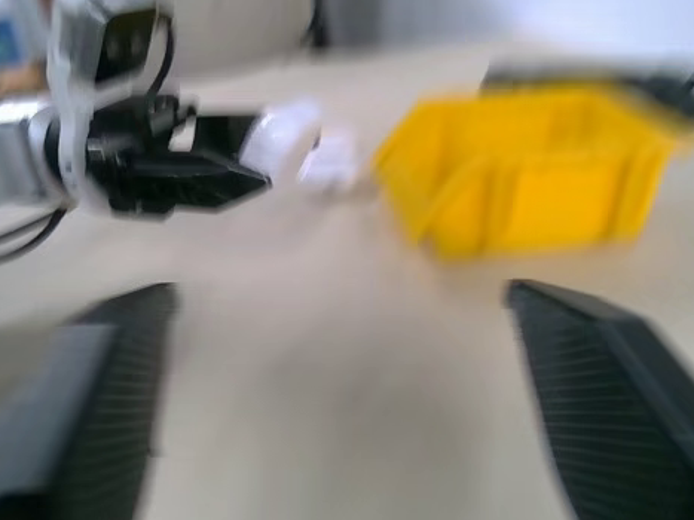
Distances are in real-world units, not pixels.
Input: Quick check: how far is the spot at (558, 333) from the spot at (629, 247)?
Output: 36.5 cm
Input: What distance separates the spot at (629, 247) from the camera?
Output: 41.1 cm
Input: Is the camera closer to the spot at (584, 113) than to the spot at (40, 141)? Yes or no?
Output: no
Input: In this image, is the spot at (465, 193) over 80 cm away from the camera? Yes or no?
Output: no
